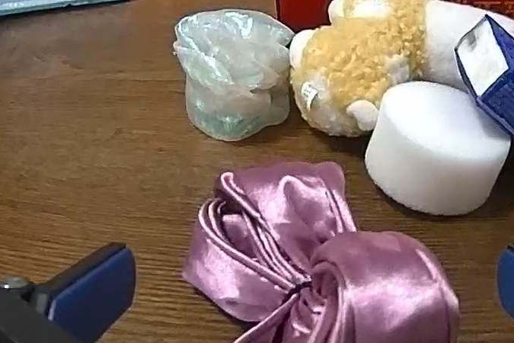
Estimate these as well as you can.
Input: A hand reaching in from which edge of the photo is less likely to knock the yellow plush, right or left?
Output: left
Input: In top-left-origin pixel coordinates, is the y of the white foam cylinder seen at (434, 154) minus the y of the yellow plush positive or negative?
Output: positive
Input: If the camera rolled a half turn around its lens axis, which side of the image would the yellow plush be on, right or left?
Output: left
